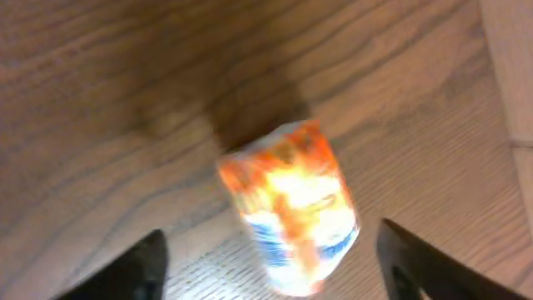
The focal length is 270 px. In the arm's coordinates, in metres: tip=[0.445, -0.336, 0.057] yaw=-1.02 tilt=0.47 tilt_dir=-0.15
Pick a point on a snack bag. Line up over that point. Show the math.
Snack bag: at (281, 176)
Where the gripper would land: (229, 200)
Error right in the picture ≈ 0.017 m
Error up in the picture ≈ 0.020 m
Picture right, in the arm's axes = (cos(yaw), sin(yaw)) = (cos(-1.02), sin(-1.02)) = (0.523, -0.852)
Picture up, in the arm's axes = (-sin(yaw), cos(yaw)) = (0.852, 0.523)
Move = error right × picture right + error up × picture up = 0.017 × (0.523, -0.852) + 0.020 × (0.852, 0.523) = (0.026, -0.004) m
Target = tip + move = (0.445, -0.336) + (0.026, -0.004) = (0.471, -0.340) m
Length of the move = √(0.026² + (-0.004)²) = 0.026 m
Lined up before moving (within 0.02 m)? 0.026 ≥ 0.02, so no
